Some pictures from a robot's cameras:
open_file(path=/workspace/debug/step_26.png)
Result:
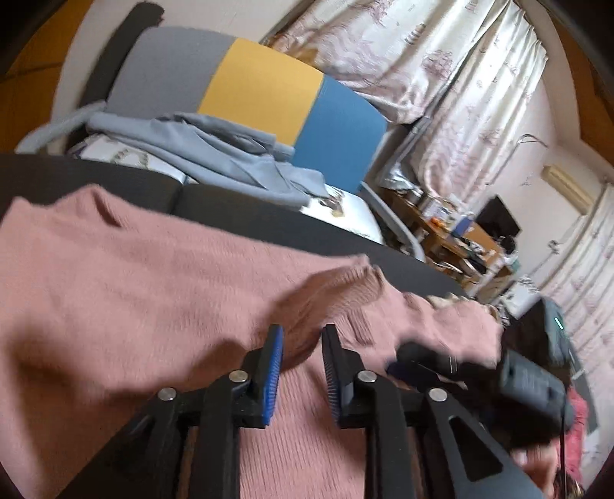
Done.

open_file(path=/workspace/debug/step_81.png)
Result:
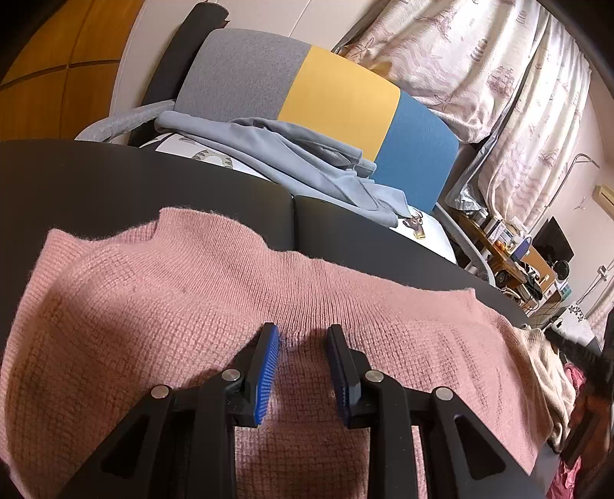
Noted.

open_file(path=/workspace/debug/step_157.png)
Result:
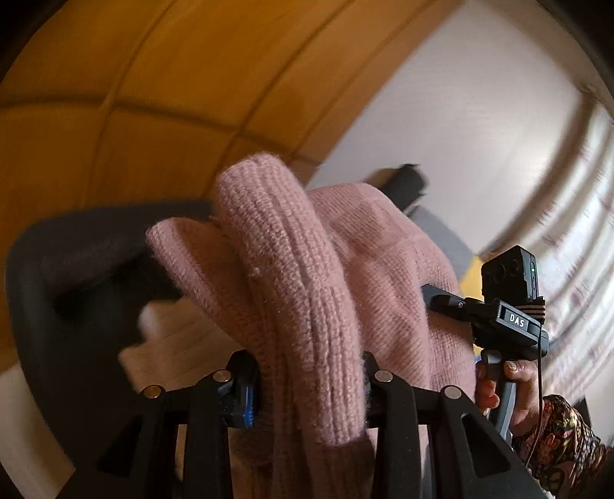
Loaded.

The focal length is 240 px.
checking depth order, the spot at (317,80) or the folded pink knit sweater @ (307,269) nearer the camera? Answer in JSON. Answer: {"estimate": "folded pink knit sweater @ (307,269)"}
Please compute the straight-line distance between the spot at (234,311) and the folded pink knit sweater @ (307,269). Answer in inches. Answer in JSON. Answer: {"estimate_in": 1.6}
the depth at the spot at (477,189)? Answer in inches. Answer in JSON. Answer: {"estimate_in": 37.4}
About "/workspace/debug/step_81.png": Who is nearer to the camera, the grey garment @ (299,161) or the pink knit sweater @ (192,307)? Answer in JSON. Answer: {"estimate": "pink knit sweater"}
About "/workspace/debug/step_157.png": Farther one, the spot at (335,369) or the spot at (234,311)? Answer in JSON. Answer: {"estimate": "spot at (234,311)"}
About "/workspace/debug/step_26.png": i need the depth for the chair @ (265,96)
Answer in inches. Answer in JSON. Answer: {"estimate_in": 26.2}
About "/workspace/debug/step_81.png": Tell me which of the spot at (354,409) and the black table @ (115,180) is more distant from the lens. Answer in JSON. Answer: {"estimate": "black table @ (115,180)"}
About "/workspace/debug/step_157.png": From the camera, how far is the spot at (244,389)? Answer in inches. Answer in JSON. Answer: {"estimate_in": 3.1}
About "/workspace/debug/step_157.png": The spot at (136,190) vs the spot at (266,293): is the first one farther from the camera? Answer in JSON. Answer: {"estimate": true}
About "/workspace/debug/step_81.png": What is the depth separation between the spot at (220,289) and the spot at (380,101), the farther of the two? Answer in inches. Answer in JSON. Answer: {"estimate_in": 21.6}
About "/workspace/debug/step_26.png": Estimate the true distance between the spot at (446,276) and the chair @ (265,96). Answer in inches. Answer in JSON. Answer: {"estimate_in": 33.8}
